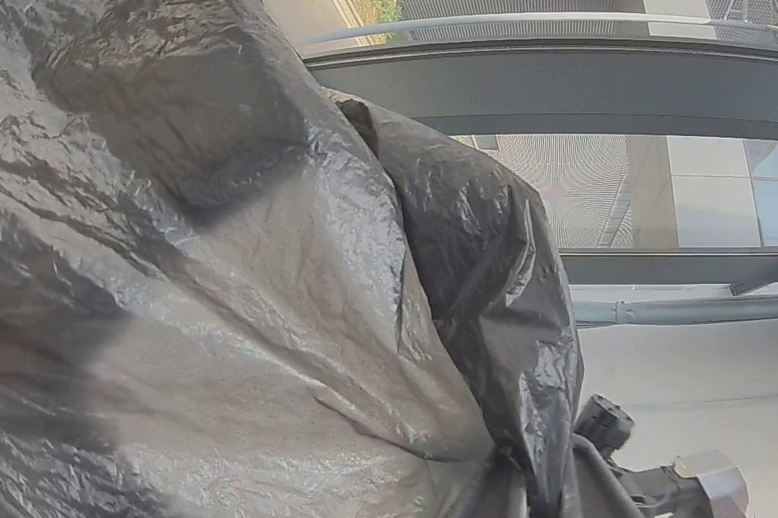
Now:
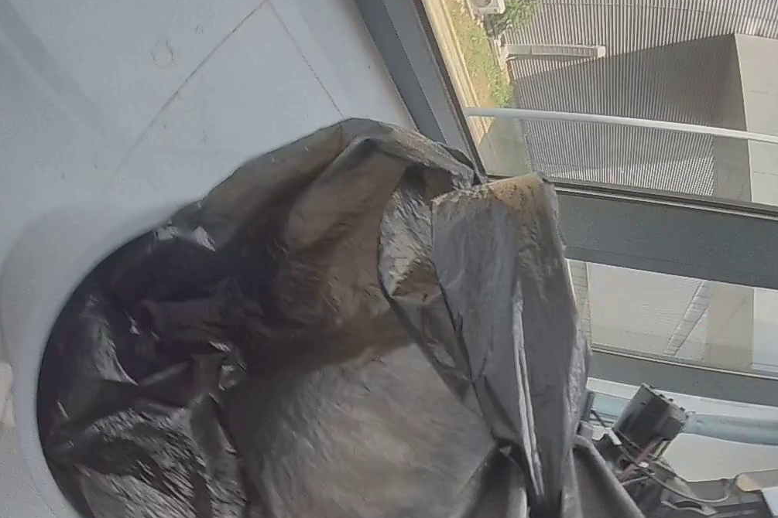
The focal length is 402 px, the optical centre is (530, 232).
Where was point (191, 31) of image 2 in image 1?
out of view
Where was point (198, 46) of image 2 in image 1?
out of view
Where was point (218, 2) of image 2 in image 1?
out of view
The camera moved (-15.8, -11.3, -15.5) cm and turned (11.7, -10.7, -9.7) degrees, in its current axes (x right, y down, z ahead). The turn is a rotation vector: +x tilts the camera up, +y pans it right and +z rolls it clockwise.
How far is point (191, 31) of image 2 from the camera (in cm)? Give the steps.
Same point in image 1: out of view, so can't triangulate
Depth ≈ 30.7 cm
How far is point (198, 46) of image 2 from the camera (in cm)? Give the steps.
Same point in image 1: out of view, so can't triangulate
Depth ≈ 31.9 cm
